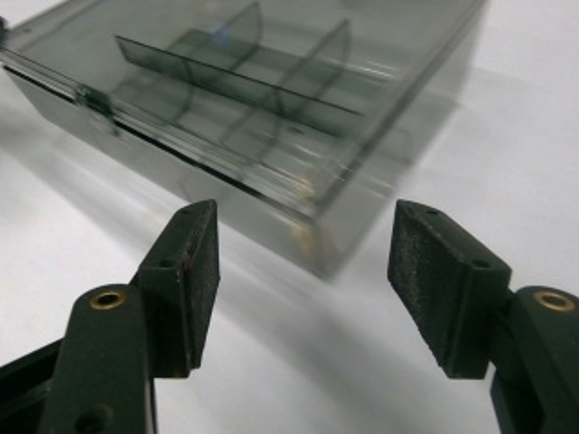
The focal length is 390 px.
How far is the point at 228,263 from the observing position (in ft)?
0.504

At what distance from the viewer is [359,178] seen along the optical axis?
0.383 ft

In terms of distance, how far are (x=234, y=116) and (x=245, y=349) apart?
4.68 inches

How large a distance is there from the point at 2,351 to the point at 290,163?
0.450ft

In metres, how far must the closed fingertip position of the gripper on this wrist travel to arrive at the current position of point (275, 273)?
0.039

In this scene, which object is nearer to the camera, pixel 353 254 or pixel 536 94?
pixel 353 254

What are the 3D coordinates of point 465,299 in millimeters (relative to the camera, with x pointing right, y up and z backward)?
(32, -15, -72)

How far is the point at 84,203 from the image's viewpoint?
0.184 meters

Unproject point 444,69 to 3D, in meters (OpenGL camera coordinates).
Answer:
(0.055, 0.053, -0.143)

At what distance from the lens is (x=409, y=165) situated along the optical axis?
0.166 meters

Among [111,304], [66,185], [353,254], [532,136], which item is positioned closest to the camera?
[111,304]

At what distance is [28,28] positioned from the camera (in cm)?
19.5

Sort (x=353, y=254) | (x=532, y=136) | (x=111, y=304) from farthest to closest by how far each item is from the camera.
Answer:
(x=532, y=136) → (x=353, y=254) → (x=111, y=304)

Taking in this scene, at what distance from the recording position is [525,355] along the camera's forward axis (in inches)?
2.44

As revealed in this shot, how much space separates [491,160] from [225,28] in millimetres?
148

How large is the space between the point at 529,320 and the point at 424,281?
24mm

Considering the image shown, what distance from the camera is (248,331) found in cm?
13.6

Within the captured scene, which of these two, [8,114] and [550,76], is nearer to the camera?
[550,76]

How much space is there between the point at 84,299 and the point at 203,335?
25mm

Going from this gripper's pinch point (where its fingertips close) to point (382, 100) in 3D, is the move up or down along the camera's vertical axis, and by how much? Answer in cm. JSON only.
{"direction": "up", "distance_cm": 4.3}

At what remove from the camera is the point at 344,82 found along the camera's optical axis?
8.05 inches

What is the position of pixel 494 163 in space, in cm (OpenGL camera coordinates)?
(8.4, 2.2, -16.4)

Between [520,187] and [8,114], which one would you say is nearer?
[520,187]

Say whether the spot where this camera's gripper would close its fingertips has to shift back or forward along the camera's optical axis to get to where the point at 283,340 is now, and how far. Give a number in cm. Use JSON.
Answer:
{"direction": "forward", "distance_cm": 2.0}

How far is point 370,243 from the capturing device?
0.491 feet

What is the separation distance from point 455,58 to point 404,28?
0.051 m

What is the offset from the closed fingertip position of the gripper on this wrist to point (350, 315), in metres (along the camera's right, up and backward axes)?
(0.017, -0.027, -0.022)
